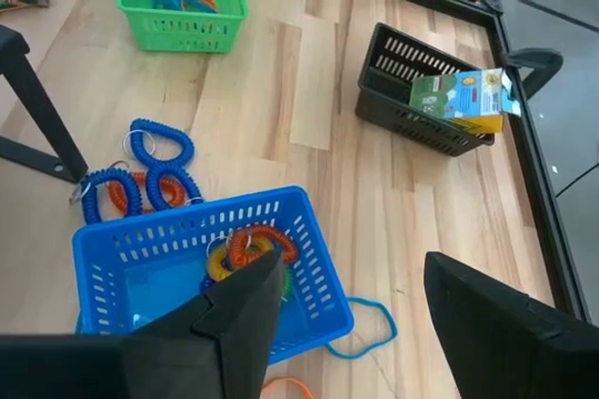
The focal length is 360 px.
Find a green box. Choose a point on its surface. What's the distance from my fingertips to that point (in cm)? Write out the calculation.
Where the fingertips would meet: at (362, 263), depth ≈ 10.9 cm
Green box: at (168, 31), depth ≈ 34.1 cm
Ahead = object depth − fingertip depth = 34.1 − 10.9 = 23.2 cm
Right of the fingertips ≈ -16.2 cm
Down from the fingertips ≈ -18.1 cm
Straight-line distance = √(ahead² + right² + down²) = √(23.2² + (-16.2)² + (-18.1)²) = 33.6 cm
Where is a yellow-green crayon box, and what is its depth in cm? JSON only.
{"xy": [465, 98], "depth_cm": 37.5}
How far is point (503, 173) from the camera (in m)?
0.439
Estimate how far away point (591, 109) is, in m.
2.170
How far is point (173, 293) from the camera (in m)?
0.269
